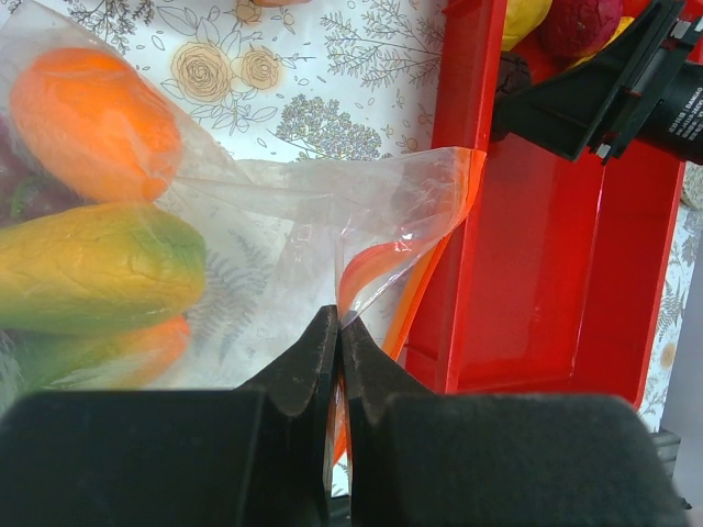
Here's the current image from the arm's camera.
[INFO] foreground pick, the surface at (234, 294) vs the surface at (56, 231): The surface at (56, 231).
[INFO] Euclidean distance the surface at (443, 413) to the surface at (212, 198): 29 centimetres.
[INFO] greater camera distance (the surface at (575, 357), the surface at (212, 198)): The surface at (575, 357).
[INFO] the surface at (443, 413) camera range: 3 centimetres.
